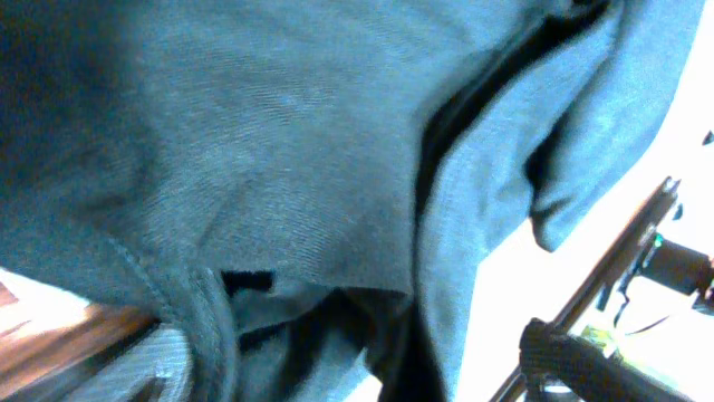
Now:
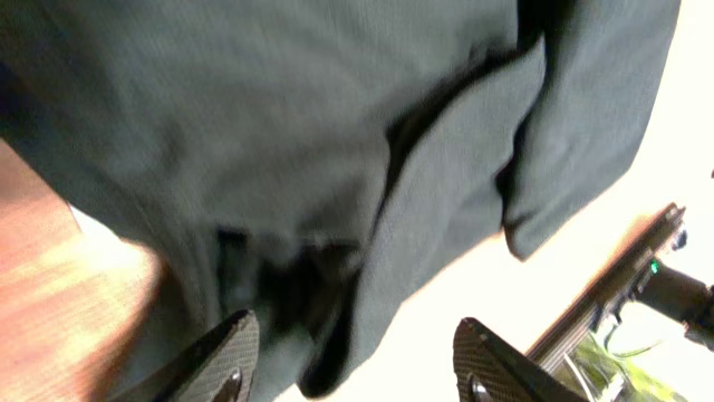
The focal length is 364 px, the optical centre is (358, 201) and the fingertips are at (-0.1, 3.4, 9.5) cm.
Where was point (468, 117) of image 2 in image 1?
[515, 102]
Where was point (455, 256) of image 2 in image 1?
[486, 254]
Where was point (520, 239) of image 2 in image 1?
[550, 229]
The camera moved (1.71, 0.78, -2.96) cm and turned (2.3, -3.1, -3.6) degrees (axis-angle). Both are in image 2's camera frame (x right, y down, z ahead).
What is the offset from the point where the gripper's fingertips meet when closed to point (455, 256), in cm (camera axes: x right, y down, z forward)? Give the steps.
Same point in image 1: (486, 254)
Lens distortion: small
Corrected for the turn = (486, 254) rotated by (-2.3, 3.1, 3.6) degrees = (505, 279)
Disparity in x = 505 - 455 = 50 px
Pixels from centre = 505 - 358 = 147 px
Depth = (focal length * move right - pixels from centre * move ahead) / disparity = (364 * 1.71 - 147 * (-2.96)) / 50 = (622.44 - (-435.12)) / 50 = 1057.56 / 50 = 21.2 cm
Right of the camera = (x - centre x) * depth / focal length = (455 - 358) * 21.2 / 364 = 5.6 cm
Down from the camera = (y - centre y) * depth / focal length = (256 - 201) * 21.2 / 364 = 3.2 cm
From the fingertips = (right, down, depth) - fingertips = (5.6, 3.2, 21.2) - (-0.1, 3.4, 9.5) = (5.7, -0.2, 11.7) cm
Between the fingers? no
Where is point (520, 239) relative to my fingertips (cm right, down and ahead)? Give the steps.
Same point in image 1: (550, 229)
Lens distortion: small
Corrected for the turn = (550, 229) rotated by (-2.3, 3.1, 3.6) degrees = (574, 258)
Disparity in x = 574 - 520 = 54 px
Pixels from centre = 574 - 358 = 216 px
Depth = (focal length * move right - pixels from centre * move ahead) / disparity = (364 * 1.71 - 216 * (-2.96)) / 54 = (622.44 - (-639.36)) / 54 = 1261.8 / 54 = 23.4 cm
Right of the camera = (x - centre x) * depth / focal length = (520 - 358) * 23.4 / 364 = 10.4 cm
Down from the camera = (y - centre y) * depth / focal length = (239 - 201) * 23.4 / 364 = 2.4 cm
From the fingertips = (right, down, depth) - fingertips = (10.4, 2.4, 23.4) - (-0.1, 3.4, 9.5) = (10.5, -1.0, 13.9) cm
Between the fingers? no
